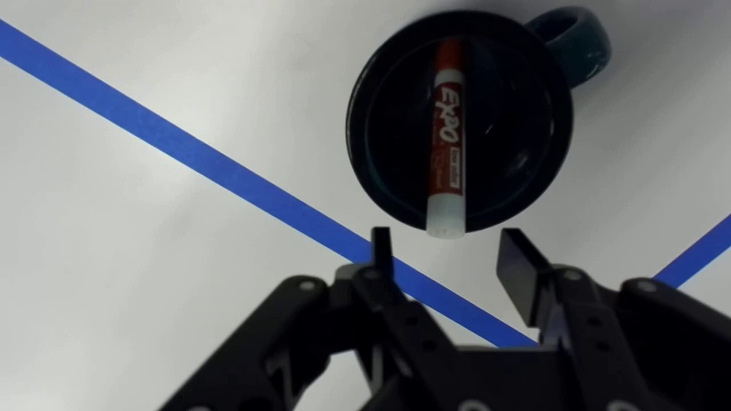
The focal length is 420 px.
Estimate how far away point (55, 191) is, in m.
0.312
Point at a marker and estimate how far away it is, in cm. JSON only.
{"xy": [449, 126], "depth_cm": 20.1}
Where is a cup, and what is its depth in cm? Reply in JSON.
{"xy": [562, 108], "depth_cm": 18.3}
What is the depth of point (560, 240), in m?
0.317
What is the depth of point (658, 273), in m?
0.328
